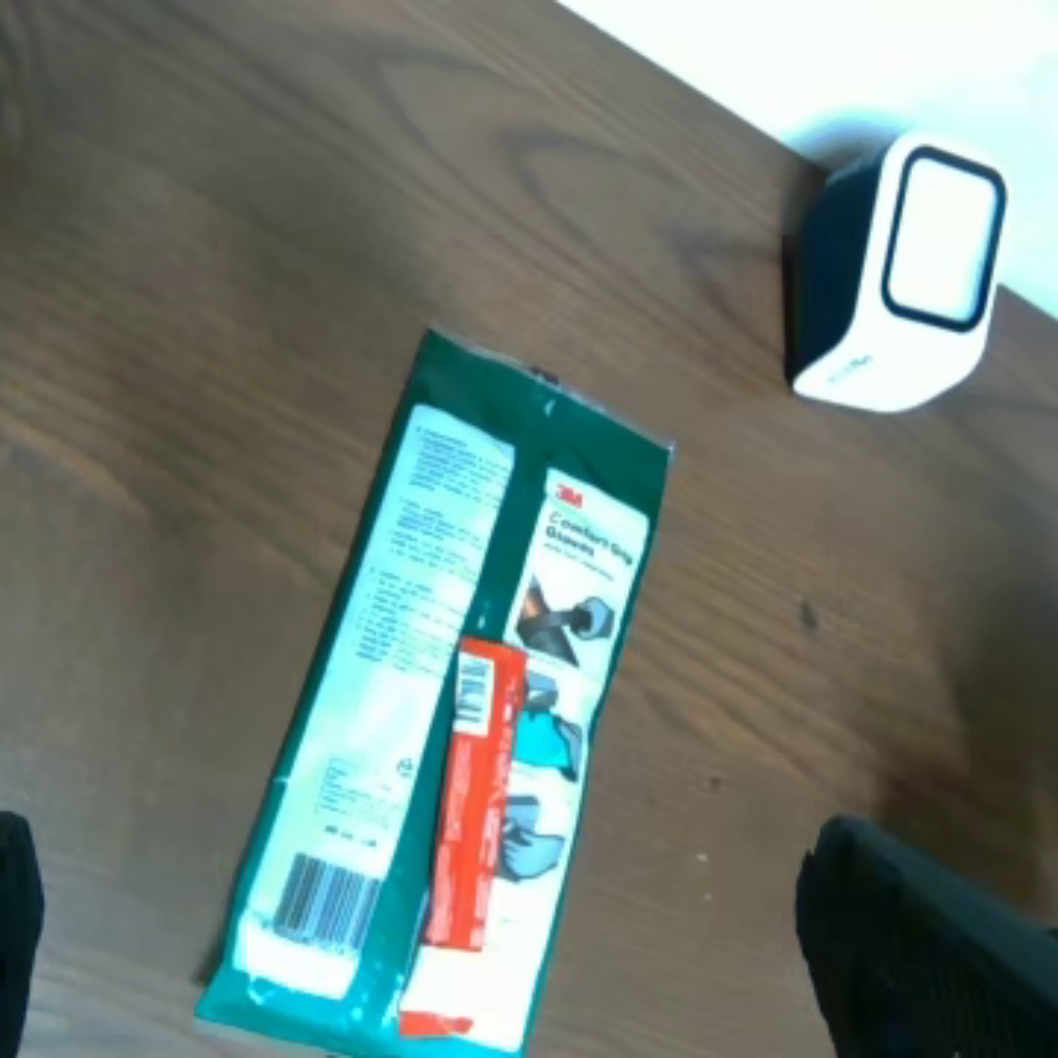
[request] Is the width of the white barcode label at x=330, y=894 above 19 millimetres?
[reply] Yes.
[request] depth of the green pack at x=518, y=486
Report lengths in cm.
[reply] It's about 43.5 centimetres away.
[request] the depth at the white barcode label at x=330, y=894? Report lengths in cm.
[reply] Estimated at 36.7 centimetres.
